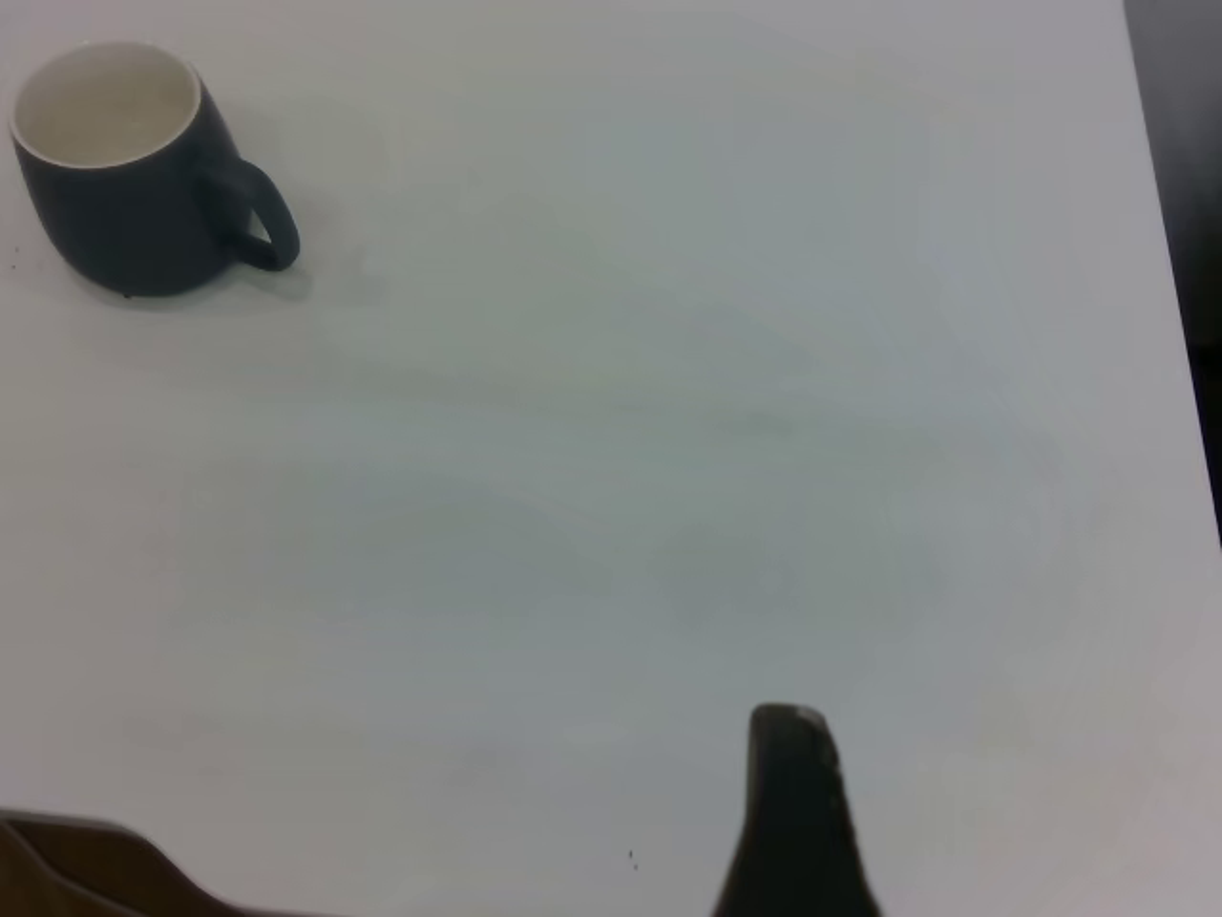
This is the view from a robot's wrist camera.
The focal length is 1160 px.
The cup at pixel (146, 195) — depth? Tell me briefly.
In camera coordinates, the cup at pixel (146, 195) has a depth of 50.2 centimetres.
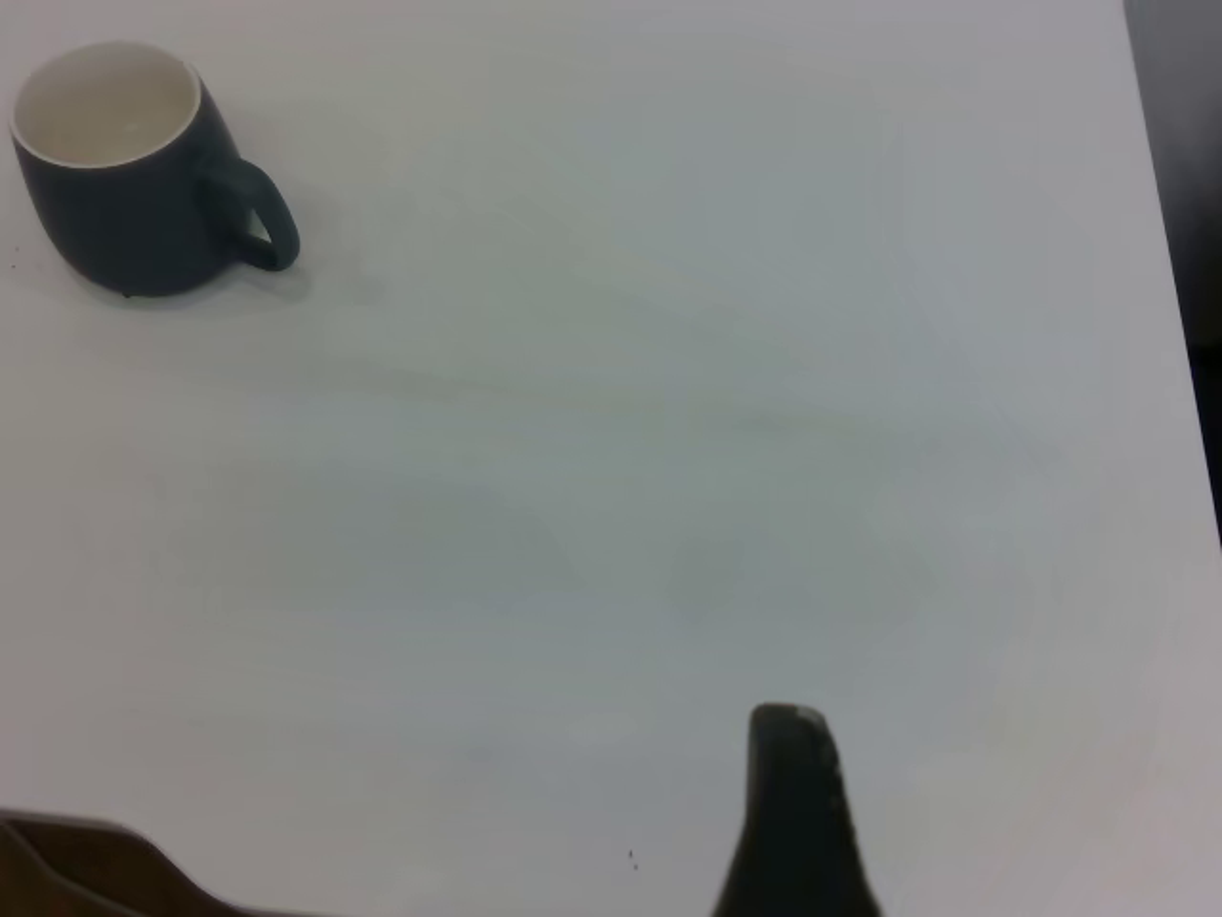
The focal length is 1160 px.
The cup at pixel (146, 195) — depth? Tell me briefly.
In camera coordinates, the cup at pixel (146, 195) has a depth of 50.2 centimetres.
